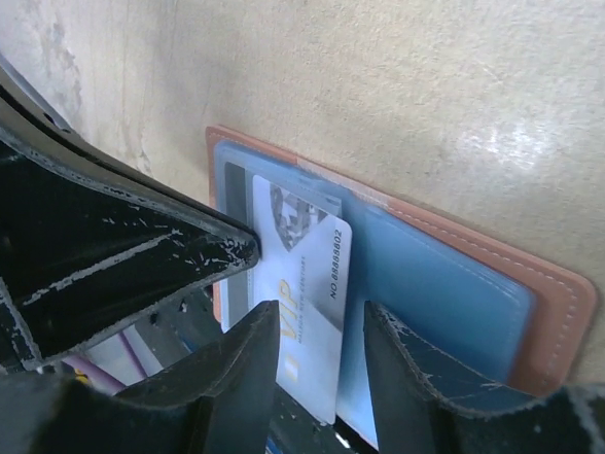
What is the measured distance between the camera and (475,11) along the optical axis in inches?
3.83

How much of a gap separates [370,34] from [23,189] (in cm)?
10.5

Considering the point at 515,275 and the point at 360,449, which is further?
the point at 360,449

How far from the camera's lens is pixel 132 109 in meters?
0.26

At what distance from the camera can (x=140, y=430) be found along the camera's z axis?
1.72 inches

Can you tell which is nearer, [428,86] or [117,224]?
[428,86]

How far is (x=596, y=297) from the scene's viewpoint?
9.5 centimetres

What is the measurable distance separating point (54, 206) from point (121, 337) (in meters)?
0.32

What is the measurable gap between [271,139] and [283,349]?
0.277 ft

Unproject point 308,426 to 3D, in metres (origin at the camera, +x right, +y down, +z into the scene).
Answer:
(0.003, 0.096, 0.213)

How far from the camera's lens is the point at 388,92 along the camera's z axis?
122mm

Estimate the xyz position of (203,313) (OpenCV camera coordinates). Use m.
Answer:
(-0.059, 0.052, 0.270)

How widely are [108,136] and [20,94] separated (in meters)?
0.17

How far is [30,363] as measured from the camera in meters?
0.14

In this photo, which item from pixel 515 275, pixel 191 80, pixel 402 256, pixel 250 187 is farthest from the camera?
pixel 191 80

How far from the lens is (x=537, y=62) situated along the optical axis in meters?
0.09

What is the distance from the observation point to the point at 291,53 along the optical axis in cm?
14.7

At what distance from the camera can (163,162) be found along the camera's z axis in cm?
25.4

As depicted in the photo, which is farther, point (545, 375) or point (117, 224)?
point (117, 224)

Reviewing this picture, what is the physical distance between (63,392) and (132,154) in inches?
10.81

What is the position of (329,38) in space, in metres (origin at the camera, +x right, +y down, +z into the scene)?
(0.008, -0.055, 0.132)

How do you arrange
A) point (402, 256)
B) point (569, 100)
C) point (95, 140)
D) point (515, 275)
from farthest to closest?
1. point (95, 140)
2. point (402, 256)
3. point (515, 275)
4. point (569, 100)

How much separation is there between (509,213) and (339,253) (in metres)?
0.06
